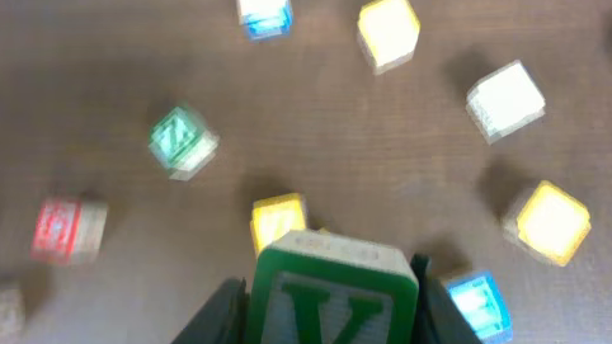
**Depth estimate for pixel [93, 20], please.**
From the look of it, pixel [93, 20] is 327 millimetres from the camera.

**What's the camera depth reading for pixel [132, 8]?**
From the lens, pixel [132, 8] is about 323 millimetres away.

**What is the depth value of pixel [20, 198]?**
From the viewpoint of this photo, pixel [20, 198] is 318 millimetres away.

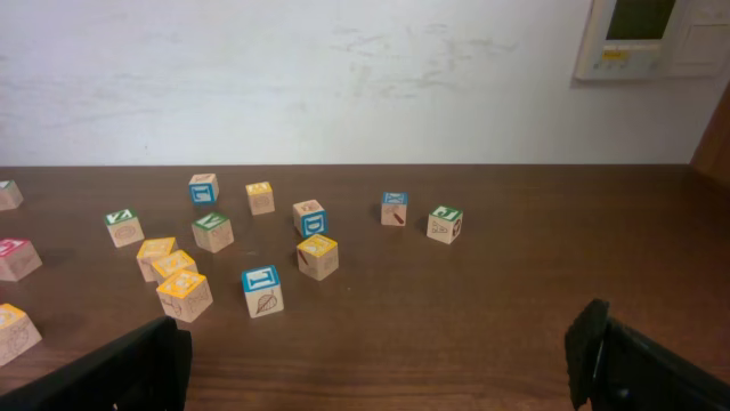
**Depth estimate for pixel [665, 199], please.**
From the look of it, pixel [665, 199] is 520 millimetres from the camera.

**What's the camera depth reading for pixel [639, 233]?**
From the lens, pixel [639, 233] is about 444 millimetres away.

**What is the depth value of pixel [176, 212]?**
From the viewpoint of this photo, pixel [176, 212] is 488 millimetres away.

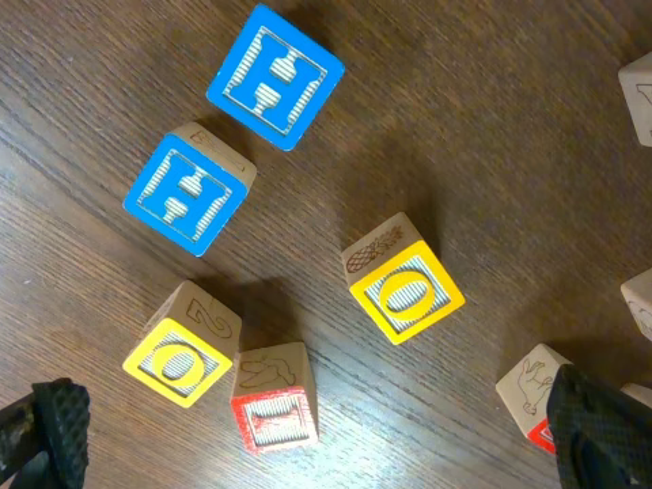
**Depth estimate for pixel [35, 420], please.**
From the look of it, pixel [35, 420] is 72 millimetres from the camera.

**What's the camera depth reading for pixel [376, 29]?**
From the lens, pixel [376, 29] is about 149 millimetres away.

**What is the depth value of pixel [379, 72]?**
From the viewpoint of this photo, pixel [379, 72] is 154 millimetres away.

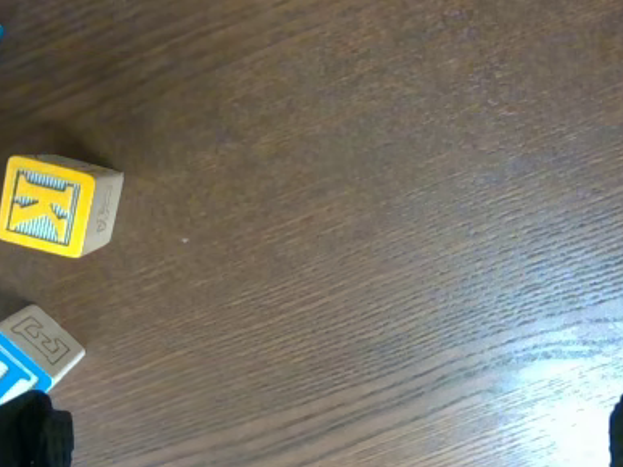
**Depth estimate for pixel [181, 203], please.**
From the look of it, pixel [181, 203] is 212 millimetres from the camera.

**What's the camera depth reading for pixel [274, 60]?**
From the lens, pixel [274, 60] is about 204 millimetres away.

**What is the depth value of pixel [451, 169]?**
From the viewpoint of this photo, pixel [451, 169] is 212 millimetres away.

